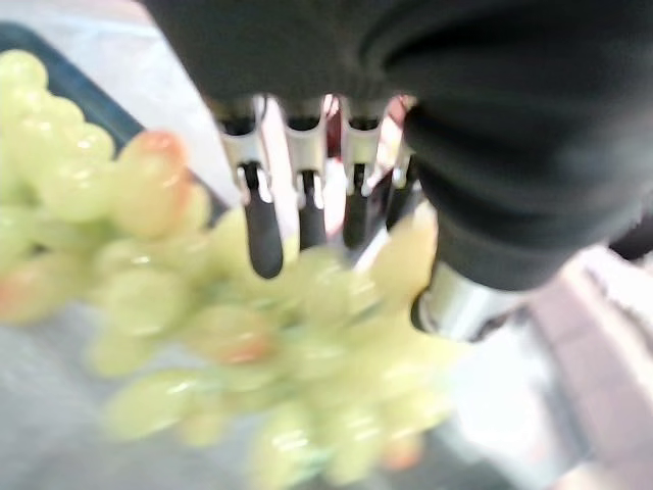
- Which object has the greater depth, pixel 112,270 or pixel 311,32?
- Pixel 112,270.
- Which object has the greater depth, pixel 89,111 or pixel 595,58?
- Pixel 89,111.
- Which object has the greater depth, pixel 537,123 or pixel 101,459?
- Pixel 101,459.
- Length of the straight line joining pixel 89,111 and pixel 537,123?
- 12.9 inches.
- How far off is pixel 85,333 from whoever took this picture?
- 6.6 inches.
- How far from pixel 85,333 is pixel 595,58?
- 8.5 inches.
